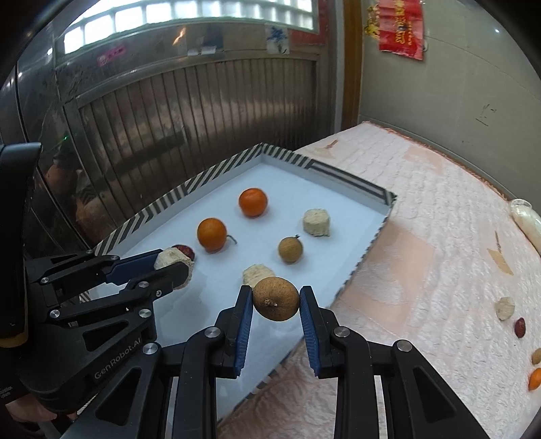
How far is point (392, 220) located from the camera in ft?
0.763

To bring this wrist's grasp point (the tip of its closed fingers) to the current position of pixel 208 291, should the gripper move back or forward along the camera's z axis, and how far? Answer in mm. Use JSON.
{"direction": "forward", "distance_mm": 51}

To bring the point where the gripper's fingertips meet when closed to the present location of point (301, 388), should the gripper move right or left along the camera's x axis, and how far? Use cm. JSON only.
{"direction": "right", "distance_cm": 2.1}

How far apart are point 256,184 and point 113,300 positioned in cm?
24.1

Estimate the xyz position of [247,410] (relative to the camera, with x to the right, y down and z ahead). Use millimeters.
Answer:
(-18, 124, 112)

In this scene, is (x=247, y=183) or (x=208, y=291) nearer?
(x=208, y=291)

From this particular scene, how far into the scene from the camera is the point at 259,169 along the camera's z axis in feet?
1.034

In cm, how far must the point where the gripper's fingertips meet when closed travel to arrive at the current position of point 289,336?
4.7

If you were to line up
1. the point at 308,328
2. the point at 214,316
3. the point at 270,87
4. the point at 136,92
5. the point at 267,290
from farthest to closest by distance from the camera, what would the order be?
1. the point at 270,87
2. the point at 136,92
3. the point at 214,316
4. the point at 267,290
5. the point at 308,328

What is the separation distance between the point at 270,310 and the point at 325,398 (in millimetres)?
87

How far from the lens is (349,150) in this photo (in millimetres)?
374

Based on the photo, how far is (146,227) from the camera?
8.87 inches

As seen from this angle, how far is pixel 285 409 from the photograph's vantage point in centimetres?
11.2

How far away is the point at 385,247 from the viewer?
0.205 m

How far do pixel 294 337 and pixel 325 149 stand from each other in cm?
35.0

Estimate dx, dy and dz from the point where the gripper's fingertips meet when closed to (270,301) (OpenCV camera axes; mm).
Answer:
(-2, -3, -19)

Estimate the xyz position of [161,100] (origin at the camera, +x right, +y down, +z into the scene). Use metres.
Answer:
(-0.187, -0.236, 0.258)

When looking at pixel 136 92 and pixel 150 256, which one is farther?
pixel 136 92

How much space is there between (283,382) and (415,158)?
1.618 feet

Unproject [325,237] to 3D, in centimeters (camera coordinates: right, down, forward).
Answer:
(5.6, -0.2, 21.6)

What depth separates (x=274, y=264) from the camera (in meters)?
0.198

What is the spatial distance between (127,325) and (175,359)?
37mm

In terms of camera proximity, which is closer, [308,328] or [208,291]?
[308,328]

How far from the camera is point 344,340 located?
71mm

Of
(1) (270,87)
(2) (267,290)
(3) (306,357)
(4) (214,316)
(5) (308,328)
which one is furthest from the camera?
(1) (270,87)

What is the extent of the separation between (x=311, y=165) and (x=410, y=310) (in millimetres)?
219

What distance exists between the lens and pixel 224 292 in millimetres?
179
